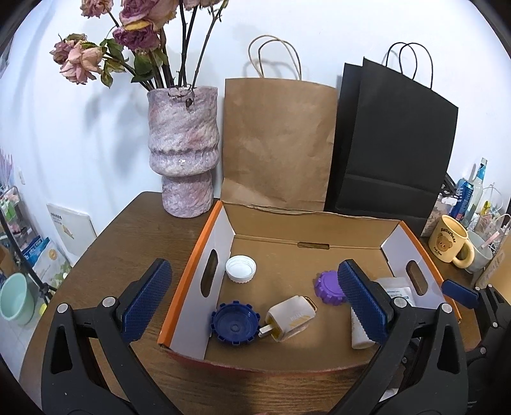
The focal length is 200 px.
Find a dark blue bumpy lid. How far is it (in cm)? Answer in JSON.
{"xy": [235, 327], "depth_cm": 18.5}
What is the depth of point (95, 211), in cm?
53.5
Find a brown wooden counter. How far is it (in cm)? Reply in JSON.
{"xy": [134, 230], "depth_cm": 31.5}
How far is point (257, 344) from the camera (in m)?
0.172
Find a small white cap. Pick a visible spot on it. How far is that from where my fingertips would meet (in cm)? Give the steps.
Where the fingertips would meet: pixel (253, 253), depth ≈ 13.1 cm
Small white cap: pixel (240, 269), depth ≈ 25.2 cm
Forward = object depth - fingertip depth = 25.2 - 13.1 = 12.1 cm
Right of the fingertips ≈ -1.8 cm
Down from the fingertips ≈ 5.5 cm
Total distance = sqrt(forward^2 + right^2 + down^2) = sqrt(12.1^2 + (-1.8)^2 + 5.5^2) = 13.4 cm
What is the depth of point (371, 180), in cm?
29.4
